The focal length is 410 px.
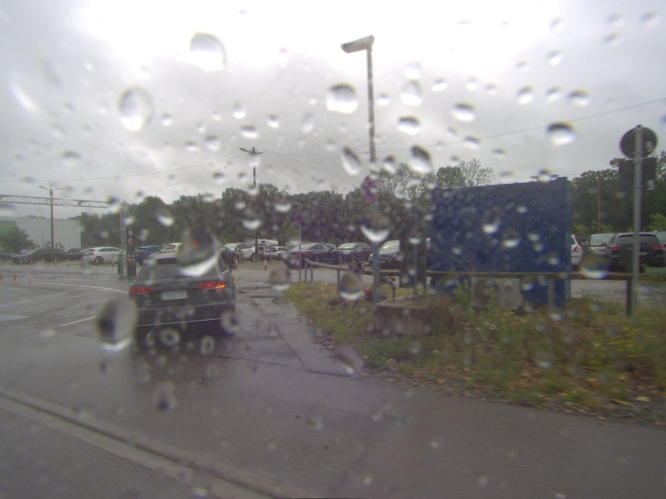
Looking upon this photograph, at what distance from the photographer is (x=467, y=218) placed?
26.9 ft

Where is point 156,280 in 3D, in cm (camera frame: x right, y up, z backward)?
(-270, -45, -614)

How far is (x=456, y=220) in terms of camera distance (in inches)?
326

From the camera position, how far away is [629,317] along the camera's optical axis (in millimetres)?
6274

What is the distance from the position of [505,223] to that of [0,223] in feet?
319

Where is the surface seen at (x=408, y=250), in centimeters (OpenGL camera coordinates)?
(122, -1, -664)

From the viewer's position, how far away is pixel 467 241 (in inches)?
321

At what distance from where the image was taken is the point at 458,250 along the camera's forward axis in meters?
8.22

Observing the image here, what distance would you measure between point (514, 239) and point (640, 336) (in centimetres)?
319

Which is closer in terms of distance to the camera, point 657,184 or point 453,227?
point 657,184

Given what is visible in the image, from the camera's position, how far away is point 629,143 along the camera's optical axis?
19.1ft

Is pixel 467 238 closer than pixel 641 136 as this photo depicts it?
No

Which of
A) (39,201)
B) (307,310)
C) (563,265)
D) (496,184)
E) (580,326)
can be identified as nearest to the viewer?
(580,326)

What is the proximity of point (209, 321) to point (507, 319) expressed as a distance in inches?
175

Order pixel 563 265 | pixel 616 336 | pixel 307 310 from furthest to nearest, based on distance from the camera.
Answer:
pixel 307 310
pixel 563 265
pixel 616 336

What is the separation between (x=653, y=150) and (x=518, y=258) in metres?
2.59

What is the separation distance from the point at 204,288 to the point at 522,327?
461 cm

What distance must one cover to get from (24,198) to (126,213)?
4.45 meters

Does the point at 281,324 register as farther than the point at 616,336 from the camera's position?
Yes

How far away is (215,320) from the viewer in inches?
251

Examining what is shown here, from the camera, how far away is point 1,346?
649cm

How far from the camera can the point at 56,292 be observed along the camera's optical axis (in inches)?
541

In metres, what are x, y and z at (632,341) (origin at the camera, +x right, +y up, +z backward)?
(3.60, -1.06, -5.02)
